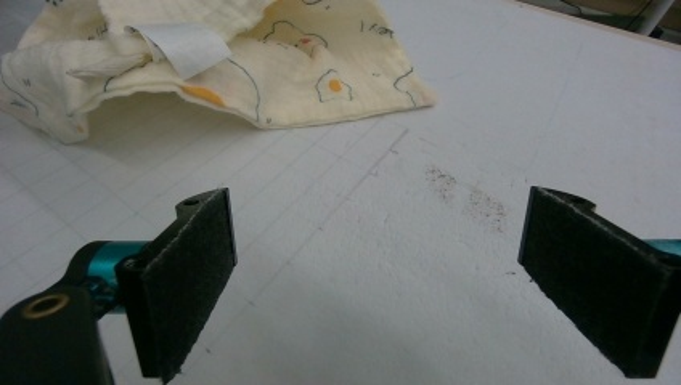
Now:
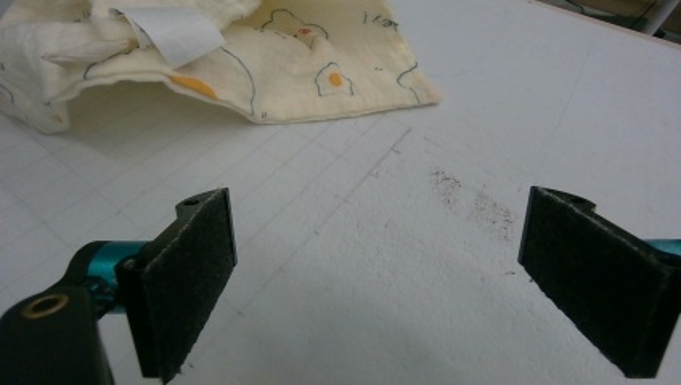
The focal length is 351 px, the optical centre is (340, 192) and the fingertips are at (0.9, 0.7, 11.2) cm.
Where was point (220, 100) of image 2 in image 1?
[228, 107]
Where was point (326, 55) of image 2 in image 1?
[326, 63]
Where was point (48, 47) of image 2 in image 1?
[71, 63]
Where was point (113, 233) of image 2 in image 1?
[131, 233]
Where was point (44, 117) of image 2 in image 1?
[66, 128]
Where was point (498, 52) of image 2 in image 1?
[491, 54]
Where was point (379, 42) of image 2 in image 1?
[376, 49]
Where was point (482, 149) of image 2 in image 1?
[476, 148]
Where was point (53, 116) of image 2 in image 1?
[75, 126]
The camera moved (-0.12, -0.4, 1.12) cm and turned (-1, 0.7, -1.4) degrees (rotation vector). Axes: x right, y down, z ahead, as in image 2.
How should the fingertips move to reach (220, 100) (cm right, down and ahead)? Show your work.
Same point in image 1: (228, 107)
Lens distortion: small
Corrected for the turn = (228, 107) rotated by (1, -0.7, 1.4) degrees = (225, 97)
Disparity in x = 225 - 220 = 5 px, too small to triangulate
Depth ~ 17.9 cm
Right of the camera = (x - centre x) * depth / focal length = (220 - 340) * 17.9 / 351 = -6.1 cm
Down from the camera = (y - centre y) * depth / focal length = (100 - 192) * 17.9 / 351 = -4.7 cm
From the fingertips = (right, down, depth) - fingertips = (-6.1, -4.7, 17.9) - (0.9, 0.7, 11.2) = (-7.0, -5.4, 6.7) cm
Between the fingers? no
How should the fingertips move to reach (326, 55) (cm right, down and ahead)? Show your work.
Same point in image 1: (326, 63)
Lens distortion: small
Corrected for the turn = (326, 63) rotated by (1, -0.7, 1.4) degrees = (325, 56)
Disparity in x = 325 - 326 = -1 px, too small to triangulate
Depth ~ 24.8 cm
Right of the camera = (x - centre x) * depth / focal length = (326 - 340) * 24.8 / 351 = -1.0 cm
Down from the camera = (y - centre y) * depth / focal length = (55 - 192) * 24.8 / 351 = -9.7 cm
From the fingertips = (right, down, depth) - fingertips = (-1.0, -9.7, 24.8) - (0.9, 0.7, 11.2) = (-1.9, -10.4, 13.6) cm
Between the fingers? no
